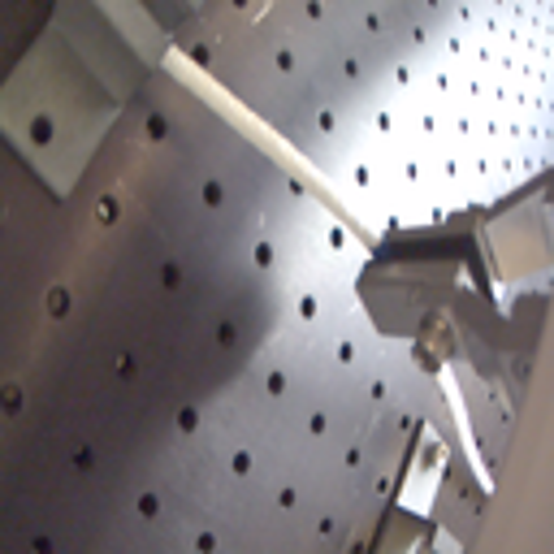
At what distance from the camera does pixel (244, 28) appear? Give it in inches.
5.8 in
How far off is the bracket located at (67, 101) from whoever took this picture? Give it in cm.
11.1 cm
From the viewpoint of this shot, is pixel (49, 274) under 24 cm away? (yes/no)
yes
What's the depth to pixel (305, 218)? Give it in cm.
16.5 cm
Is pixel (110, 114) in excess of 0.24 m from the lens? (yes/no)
no
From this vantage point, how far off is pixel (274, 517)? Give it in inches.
6.3 in
